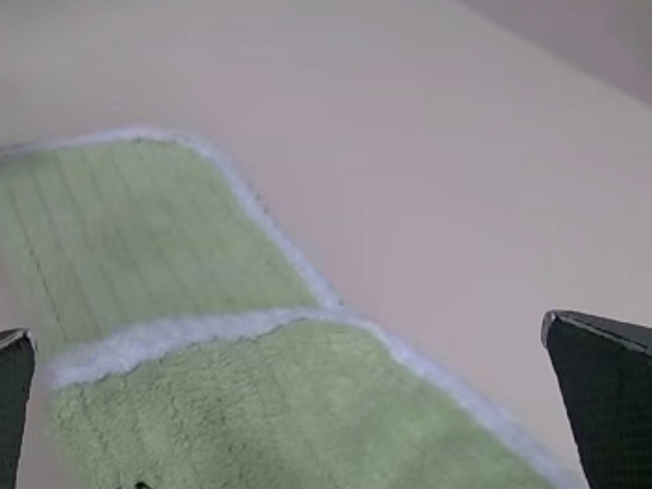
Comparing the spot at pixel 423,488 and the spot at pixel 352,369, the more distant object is the spot at pixel 352,369.
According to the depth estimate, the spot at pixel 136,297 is 0.268 m from the camera.
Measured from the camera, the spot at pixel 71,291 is 0.265 m away.
